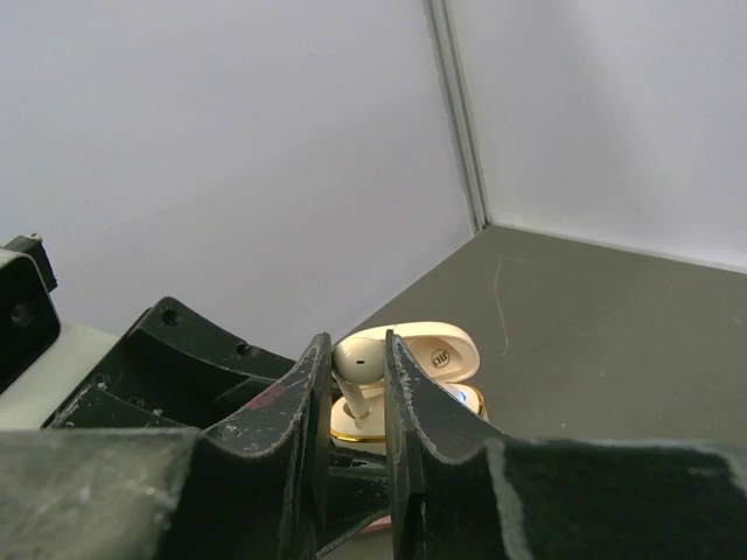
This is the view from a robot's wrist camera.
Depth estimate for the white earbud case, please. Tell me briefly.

It's about 16.5 cm away.

